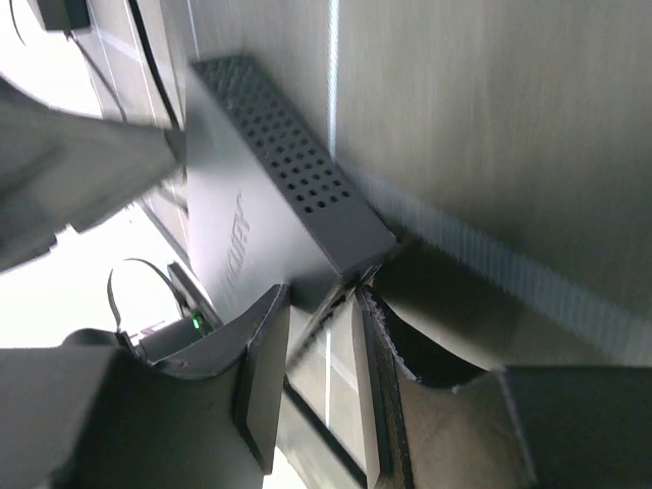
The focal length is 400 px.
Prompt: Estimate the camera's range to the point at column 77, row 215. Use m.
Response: 0.146 m

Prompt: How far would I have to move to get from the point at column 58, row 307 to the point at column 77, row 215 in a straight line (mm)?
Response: 574 mm

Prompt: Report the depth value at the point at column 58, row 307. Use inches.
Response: 24.0 in

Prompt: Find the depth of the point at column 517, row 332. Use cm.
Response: 10.4 cm

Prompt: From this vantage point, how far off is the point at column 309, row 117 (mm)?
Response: 141 mm

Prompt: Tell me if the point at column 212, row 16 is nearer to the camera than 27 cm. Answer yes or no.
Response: yes

